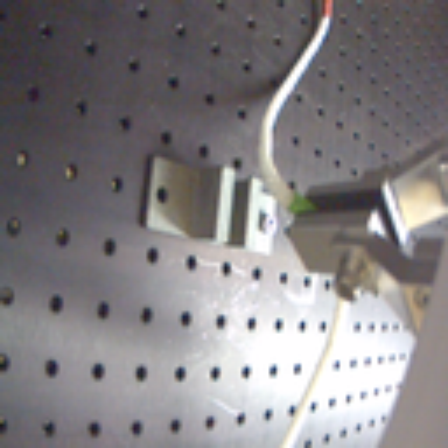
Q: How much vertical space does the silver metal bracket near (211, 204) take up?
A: I'd say 3.0 centimeters.
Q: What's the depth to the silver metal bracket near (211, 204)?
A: Its depth is about 19.3 centimeters.
